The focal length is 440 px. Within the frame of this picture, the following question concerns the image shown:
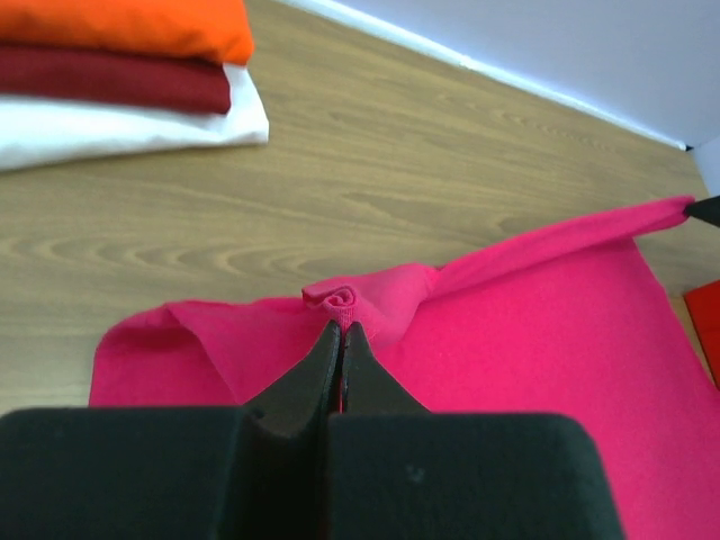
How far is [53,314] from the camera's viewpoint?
10.74 inches

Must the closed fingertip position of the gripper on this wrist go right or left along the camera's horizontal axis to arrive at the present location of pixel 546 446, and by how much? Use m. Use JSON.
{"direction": "right", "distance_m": 0.020}

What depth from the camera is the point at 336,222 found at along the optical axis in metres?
0.396

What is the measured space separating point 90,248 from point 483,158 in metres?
0.421

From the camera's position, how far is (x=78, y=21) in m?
0.259

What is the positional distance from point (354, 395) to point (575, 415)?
16.71 inches

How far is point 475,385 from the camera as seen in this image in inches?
15.48

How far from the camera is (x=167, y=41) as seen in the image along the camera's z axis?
286mm

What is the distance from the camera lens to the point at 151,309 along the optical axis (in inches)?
11.52

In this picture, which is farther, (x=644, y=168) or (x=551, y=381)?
(x=644, y=168)

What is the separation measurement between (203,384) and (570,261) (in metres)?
0.433

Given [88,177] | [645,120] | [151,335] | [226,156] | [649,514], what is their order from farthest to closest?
[645,120] > [649,514] > [226,156] > [88,177] > [151,335]

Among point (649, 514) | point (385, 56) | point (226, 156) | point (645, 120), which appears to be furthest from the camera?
point (645, 120)

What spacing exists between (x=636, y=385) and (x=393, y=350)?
0.308 metres

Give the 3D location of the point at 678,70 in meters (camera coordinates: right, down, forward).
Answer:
(0.483, -0.313, 0.665)

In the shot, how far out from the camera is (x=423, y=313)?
15.91 inches

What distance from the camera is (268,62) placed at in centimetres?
43.0

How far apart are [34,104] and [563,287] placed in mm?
507

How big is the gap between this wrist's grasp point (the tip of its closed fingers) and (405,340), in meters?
0.236

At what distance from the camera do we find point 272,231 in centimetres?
36.4

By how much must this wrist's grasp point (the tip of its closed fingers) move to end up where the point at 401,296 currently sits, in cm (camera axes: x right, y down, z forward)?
(3.7, -0.2, 21.0)

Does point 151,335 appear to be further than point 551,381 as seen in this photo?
No

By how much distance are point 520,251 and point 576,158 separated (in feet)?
0.796

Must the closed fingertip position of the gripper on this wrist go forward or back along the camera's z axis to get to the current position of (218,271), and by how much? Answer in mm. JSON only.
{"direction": "forward", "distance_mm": 181}

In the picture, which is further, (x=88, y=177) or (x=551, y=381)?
(x=551, y=381)

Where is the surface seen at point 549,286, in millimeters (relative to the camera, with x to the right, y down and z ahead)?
(210, 12, 494)

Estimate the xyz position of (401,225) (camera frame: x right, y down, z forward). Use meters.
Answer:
(0.037, -0.048, 0.429)
